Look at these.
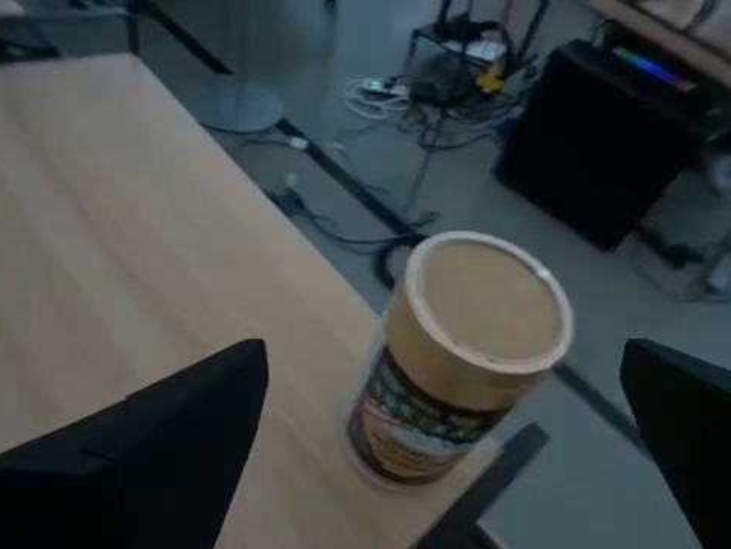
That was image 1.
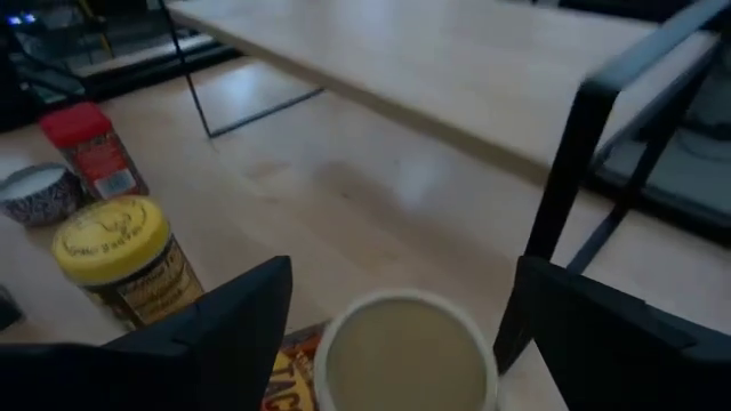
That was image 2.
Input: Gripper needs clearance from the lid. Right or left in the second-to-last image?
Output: left
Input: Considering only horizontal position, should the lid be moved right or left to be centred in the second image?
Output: right
